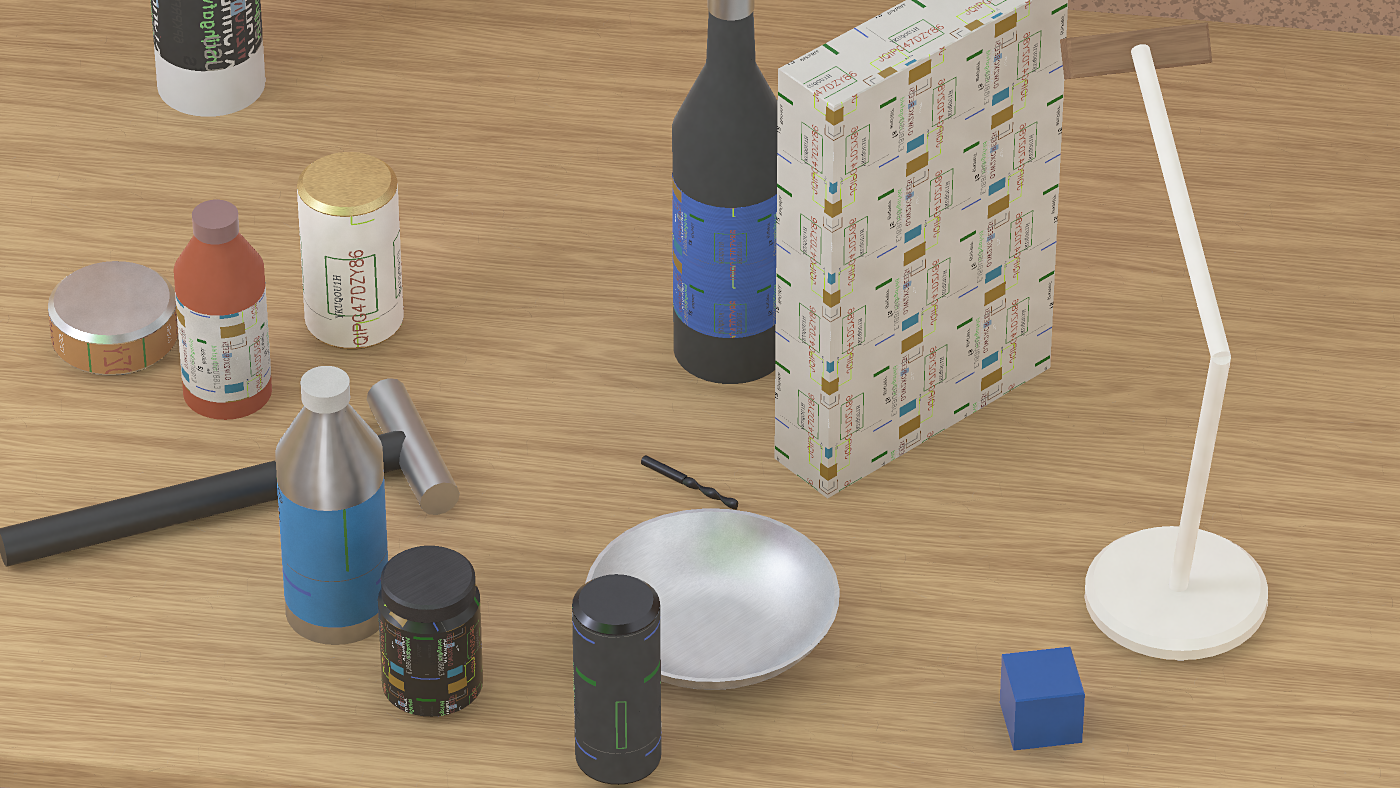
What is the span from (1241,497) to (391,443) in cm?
55.1

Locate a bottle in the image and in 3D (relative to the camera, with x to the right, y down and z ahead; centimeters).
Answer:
[726,208], at (1.7, -12.0, 380.6)

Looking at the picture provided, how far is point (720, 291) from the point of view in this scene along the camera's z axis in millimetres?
3852

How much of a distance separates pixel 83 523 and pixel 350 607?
19.5 centimetres

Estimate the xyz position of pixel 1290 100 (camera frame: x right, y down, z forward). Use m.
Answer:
(0.414, -0.206, 4.134)

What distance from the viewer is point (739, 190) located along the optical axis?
12.457 feet

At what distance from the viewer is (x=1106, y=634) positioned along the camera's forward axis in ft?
12.178

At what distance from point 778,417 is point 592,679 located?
32.4 cm

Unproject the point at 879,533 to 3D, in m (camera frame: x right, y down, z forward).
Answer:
(0.115, 0.090, 3.792)

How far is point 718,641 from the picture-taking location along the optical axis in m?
3.710

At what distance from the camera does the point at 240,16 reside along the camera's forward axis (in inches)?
160.53

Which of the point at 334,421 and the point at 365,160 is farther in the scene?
the point at 365,160

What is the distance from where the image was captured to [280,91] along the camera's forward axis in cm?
414.3

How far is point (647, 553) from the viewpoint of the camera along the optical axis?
3.744 metres

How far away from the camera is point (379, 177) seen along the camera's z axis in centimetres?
387.5

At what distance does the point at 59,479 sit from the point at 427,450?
0.792ft
